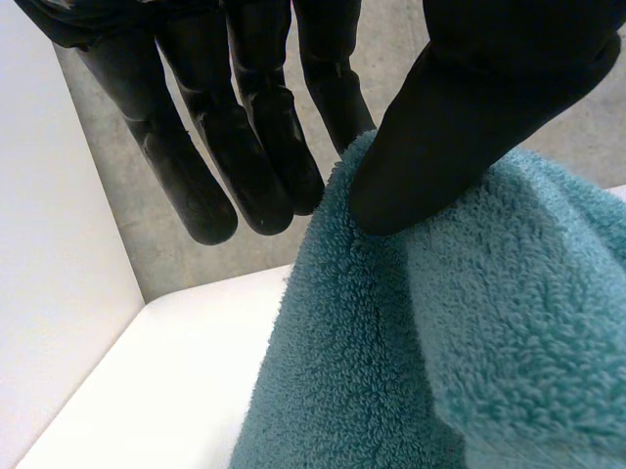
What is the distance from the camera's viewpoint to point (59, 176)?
1.705ft

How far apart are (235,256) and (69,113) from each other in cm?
34.1

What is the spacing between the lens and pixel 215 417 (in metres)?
0.338

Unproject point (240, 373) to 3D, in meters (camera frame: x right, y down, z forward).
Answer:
(-0.077, 0.142, 0.399)

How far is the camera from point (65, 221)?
20.02 inches

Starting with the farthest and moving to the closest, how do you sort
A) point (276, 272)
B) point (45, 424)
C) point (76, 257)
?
point (276, 272)
point (76, 257)
point (45, 424)

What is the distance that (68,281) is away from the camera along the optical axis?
487 mm

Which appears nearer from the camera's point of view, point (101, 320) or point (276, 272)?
point (101, 320)

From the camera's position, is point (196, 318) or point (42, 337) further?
point (196, 318)

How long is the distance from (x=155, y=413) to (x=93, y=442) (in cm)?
5.4

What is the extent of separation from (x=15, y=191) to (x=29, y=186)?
0.086 ft

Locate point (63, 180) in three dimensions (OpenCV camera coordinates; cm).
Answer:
(-34.7, -8.0, 52.7)

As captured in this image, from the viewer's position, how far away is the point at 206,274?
0.696m

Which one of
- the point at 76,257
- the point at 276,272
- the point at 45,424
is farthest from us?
the point at 276,272

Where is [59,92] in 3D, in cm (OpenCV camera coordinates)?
(-37.8, -21.6, 56.4)

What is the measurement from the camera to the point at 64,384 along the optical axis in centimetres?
42.6

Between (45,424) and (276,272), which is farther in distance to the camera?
(276,272)

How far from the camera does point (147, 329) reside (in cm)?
56.1

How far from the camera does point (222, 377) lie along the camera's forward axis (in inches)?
15.63

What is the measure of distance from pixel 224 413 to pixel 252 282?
323 millimetres

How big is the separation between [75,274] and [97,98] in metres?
0.293

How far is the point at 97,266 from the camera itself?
0.560 m

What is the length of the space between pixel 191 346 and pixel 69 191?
11.17 inches
